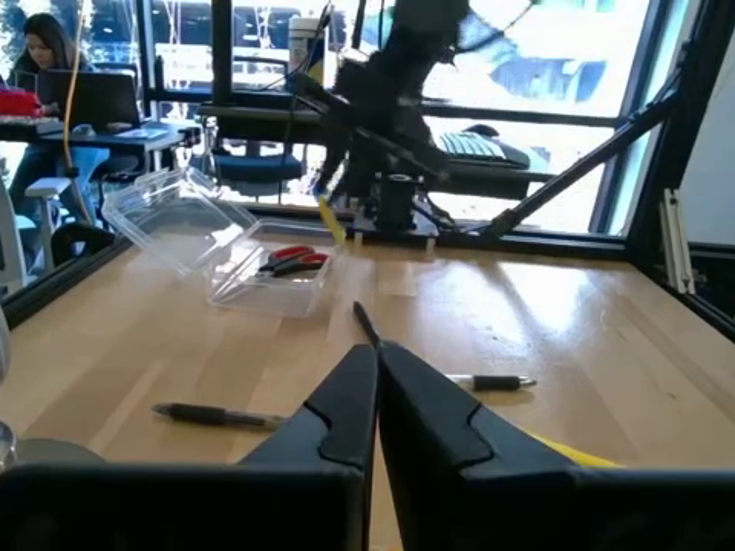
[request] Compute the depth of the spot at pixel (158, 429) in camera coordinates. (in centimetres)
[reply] 34.3 cm
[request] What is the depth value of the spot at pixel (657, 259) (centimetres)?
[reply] 77.2 cm
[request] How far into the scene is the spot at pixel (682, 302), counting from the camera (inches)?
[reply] 26.4 in
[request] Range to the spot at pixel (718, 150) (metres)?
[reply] 2.714 m
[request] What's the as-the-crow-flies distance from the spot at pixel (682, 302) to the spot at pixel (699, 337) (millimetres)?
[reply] 109 mm
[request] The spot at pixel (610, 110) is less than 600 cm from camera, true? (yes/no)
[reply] yes
